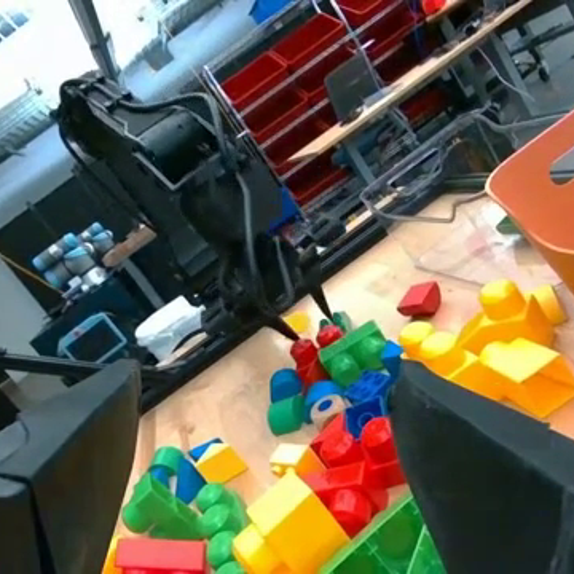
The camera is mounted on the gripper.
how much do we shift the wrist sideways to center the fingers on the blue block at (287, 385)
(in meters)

Around 0.054 m to the right.

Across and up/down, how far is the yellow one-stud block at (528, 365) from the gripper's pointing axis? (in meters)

The gripper should go 0.180 m to the right and 0.101 m down.

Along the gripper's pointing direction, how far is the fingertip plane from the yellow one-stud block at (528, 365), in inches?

7.4 in from the fingertips.

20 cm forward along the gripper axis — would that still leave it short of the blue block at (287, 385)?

Yes.

